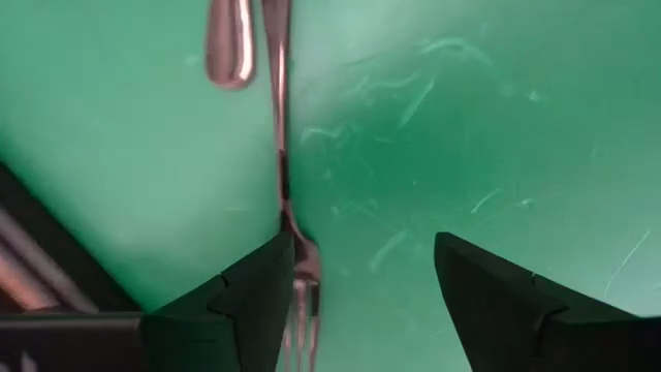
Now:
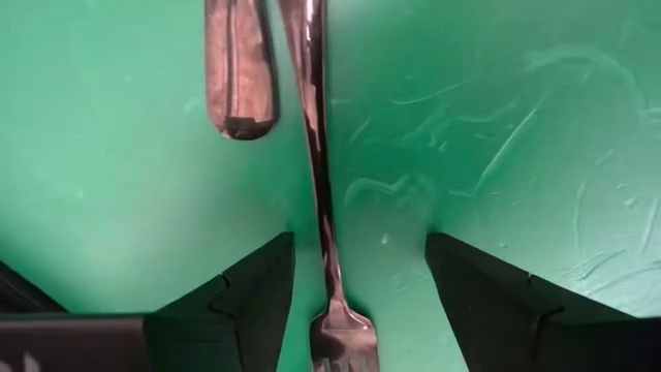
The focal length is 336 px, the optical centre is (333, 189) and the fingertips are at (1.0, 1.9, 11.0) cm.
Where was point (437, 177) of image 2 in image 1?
[365, 128]
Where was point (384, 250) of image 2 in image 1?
[328, 186]
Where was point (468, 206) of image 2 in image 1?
[387, 149]
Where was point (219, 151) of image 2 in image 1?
[210, 99]
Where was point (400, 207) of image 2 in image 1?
[339, 147]
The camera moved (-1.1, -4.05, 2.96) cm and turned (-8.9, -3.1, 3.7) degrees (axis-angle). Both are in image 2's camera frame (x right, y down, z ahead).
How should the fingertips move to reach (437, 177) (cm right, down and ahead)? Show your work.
Match in image 1: (365, 128)
Lens distortion: small
Without the rotation = (365, 128) rotated by (8.9, 3.1, -3.7) degrees = (379, 69)
Parallax in y = 69 - 177 = -108 px
Pixels from centre = 69 - 189 = -120 px
Depth = (focal length * move down - pixels from centre * move ahead) / parallax = (336 * (-4.05) - (-120) * 2.96) / (-108) = (-1360.8 - (-355.2)) / (-108) = -1005.6 / (-108) = 9.3 cm
Right of the camera = (x - centre x) * depth / focal length = (437 - 333) * 9.3 / 336 = 2.9 cm
Down from the camera = (y - centre y) * depth / focal length = (177 - 189) * 9.3 / 336 = -0.3 cm
Offset = (right, down, depth) - fingertips = (2.9, -0.3, 9.3) - (1.0, 1.9, 11.0) = (1.9, -2.2, -1.7) cm
Between the fingers? no
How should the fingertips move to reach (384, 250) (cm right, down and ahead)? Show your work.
Match in image 1: (328, 186)
Lens distortion: small
Without the rotation = (328, 186) rotated by (8.9, 3.1, -3.7) degrees = (344, 133)
Parallax in y = 133 - 250 = -117 px
Pixels from centre = 133 - 189 = -56 px
Depth = (focal length * move down - pixels from centre * move ahead) / parallax = (336 * (-4.05) - (-56) * 2.96) / (-117) = (-1360.8 - (-165.76)) / (-117) = -1195.04 / (-117) = 10.2 cm
Right of the camera = (x - centre x) * depth / focal length = (384 - 333) * 10.2 / 336 = 1.5 cm
Down from the camera = (y - centre y) * depth / focal length = (250 - 189) * 10.2 / 336 = 1.9 cm
Offset = (right, down, depth) - fingertips = (1.5, 1.9, 10.2) - (1.0, 1.9, 11.0) = (0.5, 0.0, -0.8) cm
Between the fingers? yes
